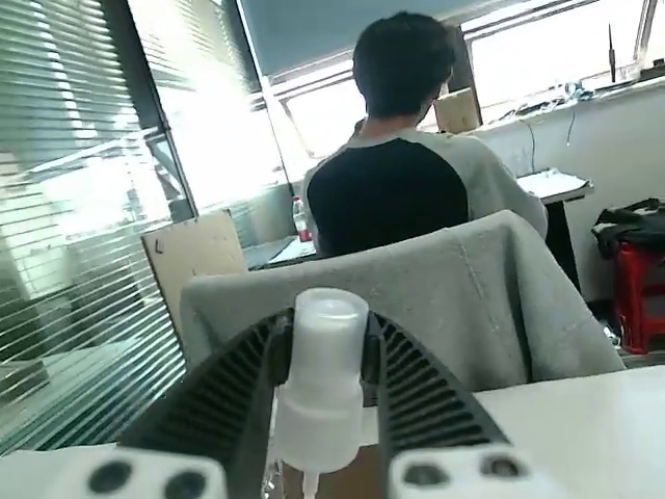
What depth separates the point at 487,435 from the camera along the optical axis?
0.277 ft

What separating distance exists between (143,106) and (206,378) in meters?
1.761

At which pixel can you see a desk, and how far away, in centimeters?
(556, 186), 160.8 centimeters

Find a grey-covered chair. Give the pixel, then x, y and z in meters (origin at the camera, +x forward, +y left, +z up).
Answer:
[447, 301], at (0.506, -0.114, -0.056)

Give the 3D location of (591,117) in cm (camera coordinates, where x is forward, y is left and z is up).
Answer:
(189.1, -100.4, 53.0)

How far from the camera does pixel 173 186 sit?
1691 mm

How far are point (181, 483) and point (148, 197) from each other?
162.4 cm

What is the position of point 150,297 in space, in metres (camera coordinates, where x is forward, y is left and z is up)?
(1.418, 0.578, -0.144)

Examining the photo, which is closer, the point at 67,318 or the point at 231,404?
the point at 231,404

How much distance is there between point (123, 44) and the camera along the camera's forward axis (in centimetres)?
160.9

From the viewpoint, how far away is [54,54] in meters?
1.319

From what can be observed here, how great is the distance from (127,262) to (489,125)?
149.7 cm

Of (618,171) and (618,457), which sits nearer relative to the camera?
(618,457)

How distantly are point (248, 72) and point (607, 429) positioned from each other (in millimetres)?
2349

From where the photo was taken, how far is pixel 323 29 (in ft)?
7.388

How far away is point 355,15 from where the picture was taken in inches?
86.87

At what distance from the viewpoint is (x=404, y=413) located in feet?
0.299

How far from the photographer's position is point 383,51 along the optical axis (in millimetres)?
816
